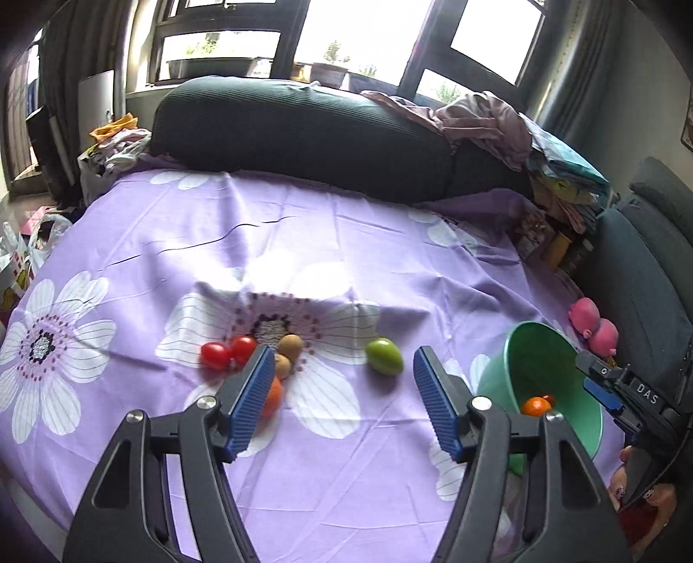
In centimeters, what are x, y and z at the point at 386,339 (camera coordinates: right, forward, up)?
(4.0, 27.4, -5.8)

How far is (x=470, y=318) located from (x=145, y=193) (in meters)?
0.605

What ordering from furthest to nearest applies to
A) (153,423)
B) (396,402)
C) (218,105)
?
1. (218,105)
2. (396,402)
3. (153,423)

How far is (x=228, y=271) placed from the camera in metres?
0.295

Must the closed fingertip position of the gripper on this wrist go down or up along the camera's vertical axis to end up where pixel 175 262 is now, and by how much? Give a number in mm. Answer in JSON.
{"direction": "up", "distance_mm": 61}

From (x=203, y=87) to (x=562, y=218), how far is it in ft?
3.413

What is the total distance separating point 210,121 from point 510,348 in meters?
0.700

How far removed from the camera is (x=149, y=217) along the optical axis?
0.335 m

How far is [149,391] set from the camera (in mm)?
168

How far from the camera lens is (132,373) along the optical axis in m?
0.178

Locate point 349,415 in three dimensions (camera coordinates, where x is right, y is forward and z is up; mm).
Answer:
(2, 232, -126)

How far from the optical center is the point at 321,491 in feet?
0.551

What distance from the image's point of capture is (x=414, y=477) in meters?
0.189

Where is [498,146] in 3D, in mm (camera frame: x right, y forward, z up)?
(391, 542, 357)

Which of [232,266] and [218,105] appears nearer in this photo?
[232,266]

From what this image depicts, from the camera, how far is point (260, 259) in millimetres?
316

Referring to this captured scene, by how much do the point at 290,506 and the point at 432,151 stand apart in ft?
2.240

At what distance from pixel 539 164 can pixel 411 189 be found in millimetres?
386

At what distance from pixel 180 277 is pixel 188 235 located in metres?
0.111

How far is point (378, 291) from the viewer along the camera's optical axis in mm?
329

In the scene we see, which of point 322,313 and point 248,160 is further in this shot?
point 248,160

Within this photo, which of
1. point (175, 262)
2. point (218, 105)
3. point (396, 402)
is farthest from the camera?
point (218, 105)

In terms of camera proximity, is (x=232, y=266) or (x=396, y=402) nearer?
(x=396, y=402)

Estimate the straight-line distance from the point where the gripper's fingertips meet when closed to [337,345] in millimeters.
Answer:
154

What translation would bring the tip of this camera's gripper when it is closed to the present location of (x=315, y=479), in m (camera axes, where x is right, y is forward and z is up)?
(-0.027, 0.046, -0.128)

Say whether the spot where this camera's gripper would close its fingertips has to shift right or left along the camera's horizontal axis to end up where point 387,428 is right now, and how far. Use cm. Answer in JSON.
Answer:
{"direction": "right", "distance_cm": 3.9}

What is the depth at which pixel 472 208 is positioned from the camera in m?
0.586
